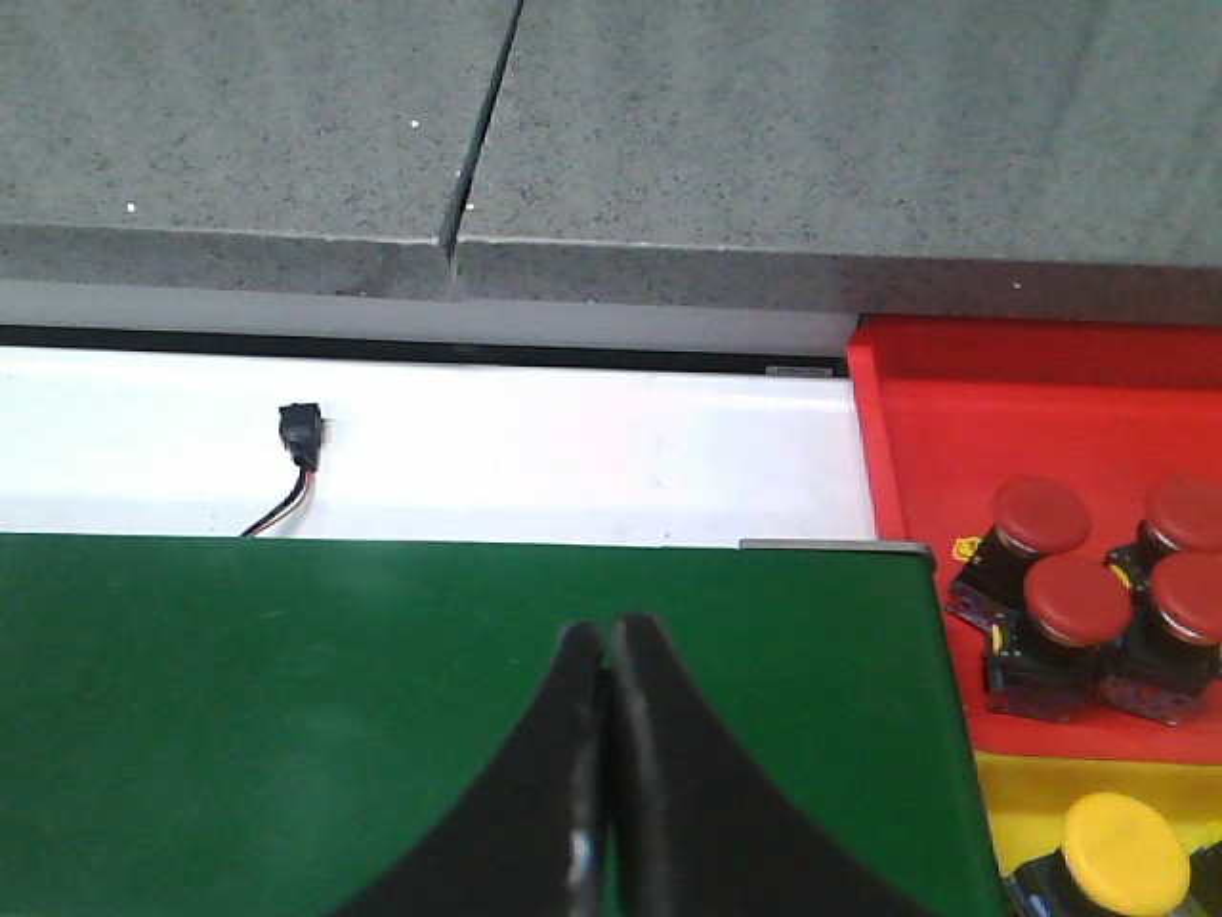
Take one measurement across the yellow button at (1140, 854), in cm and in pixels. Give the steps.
Actual size: about 3.6 cm
Edges: (1064, 854), (1186, 854)
Size in pixels = 1186 - 1064 = 122 px
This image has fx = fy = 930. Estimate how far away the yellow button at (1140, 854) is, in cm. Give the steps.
Distance = focal length * actual size / size in pixels = 930 * 3.6 / 122 = 27.4 cm
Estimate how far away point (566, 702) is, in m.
0.091
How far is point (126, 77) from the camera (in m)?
0.583
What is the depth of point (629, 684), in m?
0.094
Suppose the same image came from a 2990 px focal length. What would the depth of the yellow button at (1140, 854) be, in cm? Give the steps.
Distance = focal length * actual size / size in pixels = 2990 * 3.6 / 122 = 88.2 cm
